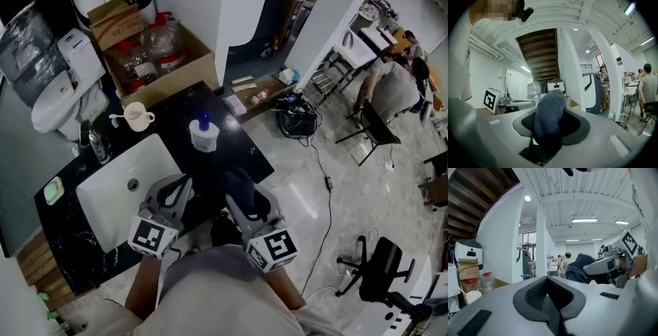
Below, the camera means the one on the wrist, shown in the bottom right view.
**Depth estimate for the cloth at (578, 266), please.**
Maybe 16.0cm.

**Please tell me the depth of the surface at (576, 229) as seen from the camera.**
Approximately 356.2cm.

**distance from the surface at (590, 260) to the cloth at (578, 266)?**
Somewhere around 3.9cm.

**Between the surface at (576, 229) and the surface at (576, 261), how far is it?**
I get 395.5cm.

